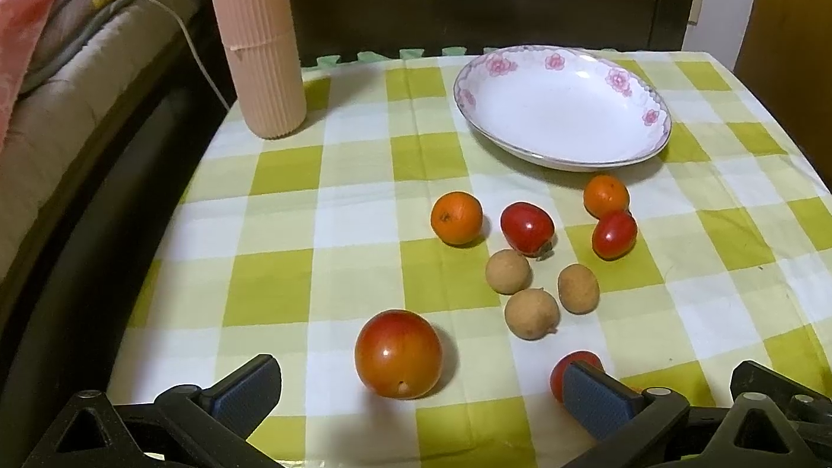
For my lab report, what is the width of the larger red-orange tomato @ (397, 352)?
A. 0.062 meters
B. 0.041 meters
B

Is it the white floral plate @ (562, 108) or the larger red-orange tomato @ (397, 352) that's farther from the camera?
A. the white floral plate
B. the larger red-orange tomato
A

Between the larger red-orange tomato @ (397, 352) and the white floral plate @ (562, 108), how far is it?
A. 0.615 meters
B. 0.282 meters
B

